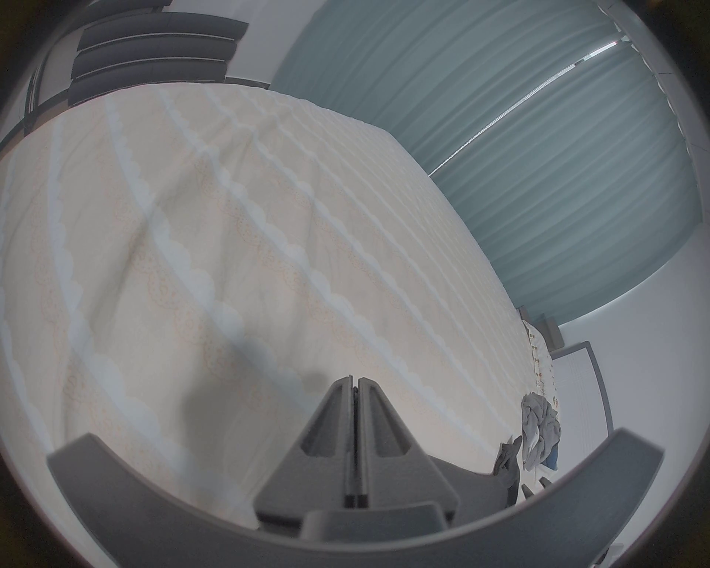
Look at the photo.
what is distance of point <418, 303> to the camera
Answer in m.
0.248 metres.
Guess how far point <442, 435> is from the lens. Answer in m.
0.174 metres.
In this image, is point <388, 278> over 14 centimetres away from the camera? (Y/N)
Y.
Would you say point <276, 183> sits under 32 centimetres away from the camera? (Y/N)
Y.
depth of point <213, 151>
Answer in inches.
5.6 inches.
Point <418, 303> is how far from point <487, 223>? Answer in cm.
136.4 centimetres.
